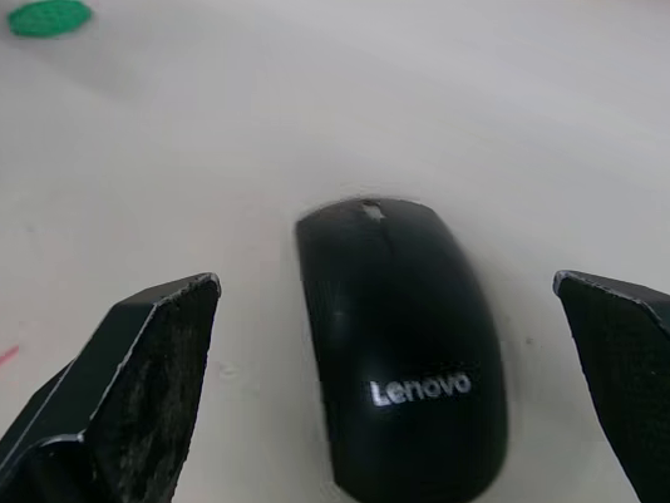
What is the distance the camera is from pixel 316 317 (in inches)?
5.92

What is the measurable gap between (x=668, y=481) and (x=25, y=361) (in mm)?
178

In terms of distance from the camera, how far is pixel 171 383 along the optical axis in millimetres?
74

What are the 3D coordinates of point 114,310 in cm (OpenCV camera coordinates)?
(-3.2, 0.9, 7.2)

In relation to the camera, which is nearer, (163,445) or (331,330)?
(163,445)

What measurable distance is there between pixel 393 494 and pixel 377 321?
0.045 meters

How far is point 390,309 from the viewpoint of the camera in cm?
14.2

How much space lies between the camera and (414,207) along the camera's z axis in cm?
18.6

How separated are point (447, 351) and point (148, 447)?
0.088m

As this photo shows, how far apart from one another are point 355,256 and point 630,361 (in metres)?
0.094

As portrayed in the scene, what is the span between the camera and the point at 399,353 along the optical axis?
0.435ft

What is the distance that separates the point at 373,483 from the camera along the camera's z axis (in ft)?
0.406

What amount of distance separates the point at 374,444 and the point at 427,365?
0.080 feet

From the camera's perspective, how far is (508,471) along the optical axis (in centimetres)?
13.3

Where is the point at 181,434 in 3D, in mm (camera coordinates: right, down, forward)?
(-25, 29, 78)

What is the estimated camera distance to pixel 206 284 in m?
0.097

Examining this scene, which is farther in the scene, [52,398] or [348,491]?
[348,491]

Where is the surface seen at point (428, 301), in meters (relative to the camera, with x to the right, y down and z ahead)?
(0.028, 0.015, 0.145)

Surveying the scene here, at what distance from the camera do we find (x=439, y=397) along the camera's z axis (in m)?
0.127

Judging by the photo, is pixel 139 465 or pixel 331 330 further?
pixel 331 330
